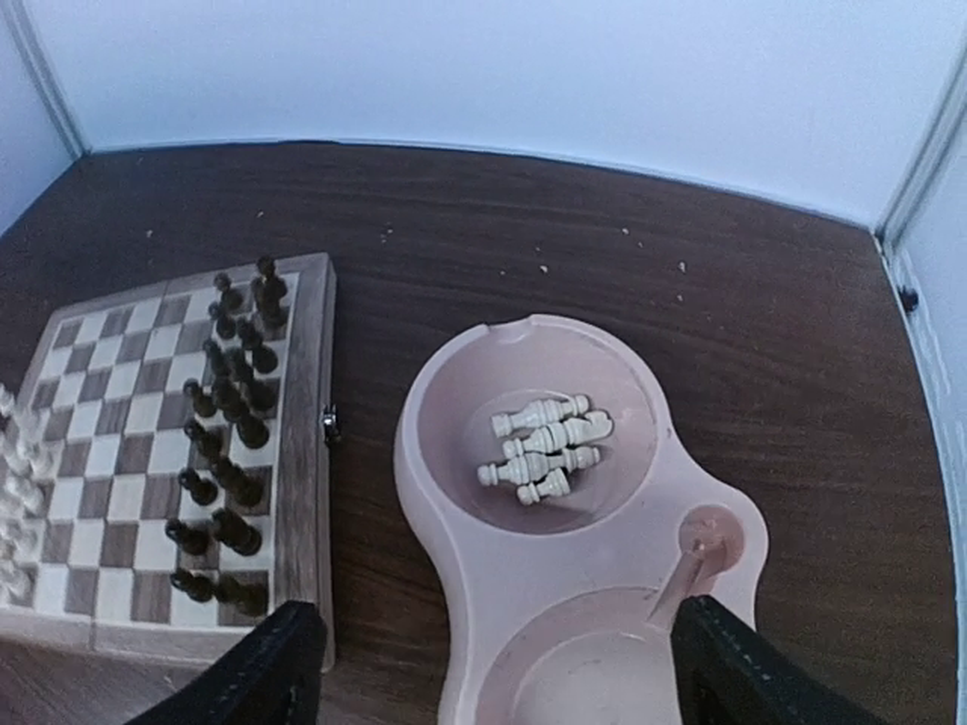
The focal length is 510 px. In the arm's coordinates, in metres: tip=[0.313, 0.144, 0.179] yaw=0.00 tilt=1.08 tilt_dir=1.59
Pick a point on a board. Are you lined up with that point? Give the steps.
Board: at (115, 355)
Going straight down, the gripper lands at: (513, 668)
Gap right in the picture: about -0.293 m
Gap up in the picture: about 0.187 m
Picture right, in the arm's axes = (cos(yaw), sin(yaw)) = (cos(0.00), sin(0.00)) = (1.000, 0.000)
Picture up, in the arm's axes = (-sin(yaw), cos(yaw)) = (0.000, 1.000)
Move = gap right * picture right + gap up * picture up = -0.293 * (1.000, 0.000) + 0.187 * (0.000, 1.000) = (-0.293, 0.187) m
Goal = tip + move = (0.313, 0.144) + (-0.293, 0.187) = (0.020, 0.331) m
Length of the move = sqrt((-0.293)^2 + 0.187^2) = 0.348 m
Lined up (within 0.02 m)? 0.348 >= 0.02, so no
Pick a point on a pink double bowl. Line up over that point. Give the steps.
Pink double bowl: at (565, 588)
Going straight down, the gripper lands at: (513, 668)
Gap right in the picture: about 0.024 m
Gap up in the picture: about 0.034 m
Picture right, in the arm's axes = (cos(yaw), sin(yaw)) = (cos(0.00), sin(0.00)) = (1.000, 0.000)
Picture up, in the arm's axes = (-sin(yaw), cos(yaw)) = (0.000, 1.000)
Move = gap right * picture right + gap up * picture up = 0.024 * (1.000, 0.000) + 0.034 * (0.000, 1.000) = (0.024, 0.034) m
Goal = tip + move = (0.313, 0.144) + (0.024, 0.034) = (0.337, 0.178) m
Length of the move = sqrt(0.024^2 + 0.034^2) = 0.042 m
Lined up before the move (within 0.02 m)? 0.042 >= 0.02, so no
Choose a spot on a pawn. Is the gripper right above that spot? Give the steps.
Pawn: at (200, 404)
Going straight down, the gripper lands at: (513, 668)
Gap right in the picture: about -0.186 m
Gap up in the picture: about 0.139 m
Picture right, in the arm's axes = (cos(yaw), sin(yaw)) = (cos(0.00), sin(0.00)) = (1.000, 0.000)
Picture up, in the arm's axes = (-sin(yaw), cos(yaw)) = (0.000, 1.000)
Move = gap right * picture right + gap up * picture up = -0.186 * (1.000, 0.000) + 0.139 * (0.000, 1.000) = (-0.186, 0.139) m
Goal = tip + move = (0.313, 0.144) + (-0.186, 0.139) = (0.127, 0.283) m
Length of the move = sqrt((-0.186)^2 + 0.139^2) = 0.232 m
Lined up (within 0.02 m)? 0.232 >= 0.02, so no
